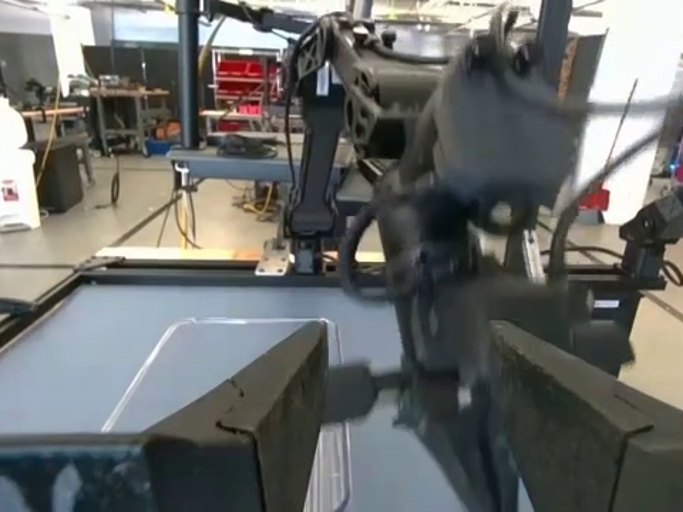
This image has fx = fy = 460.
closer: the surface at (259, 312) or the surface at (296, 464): The surface at (296, 464)
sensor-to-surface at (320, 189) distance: 67.2 centimeters
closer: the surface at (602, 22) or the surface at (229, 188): The surface at (602, 22)
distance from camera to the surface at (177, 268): 81.2 centimeters
